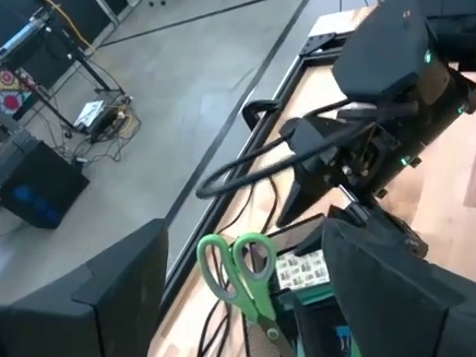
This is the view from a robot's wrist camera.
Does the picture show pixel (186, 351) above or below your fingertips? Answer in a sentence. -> In the picture, pixel (186, 351) is below the fingertips.
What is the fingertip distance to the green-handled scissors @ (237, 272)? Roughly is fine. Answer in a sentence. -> The gap from the gripper tips to the green-handled scissors @ (237, 272) is around 24 cm.
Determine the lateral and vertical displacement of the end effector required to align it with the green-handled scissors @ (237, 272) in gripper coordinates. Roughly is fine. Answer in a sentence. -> Move the gripper 1 cm to the right and 16 cm down.
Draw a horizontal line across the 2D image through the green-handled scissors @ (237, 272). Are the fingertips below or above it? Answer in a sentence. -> The fingertips appear above the green-handled scissors @ (237, 272) in the 2D image.
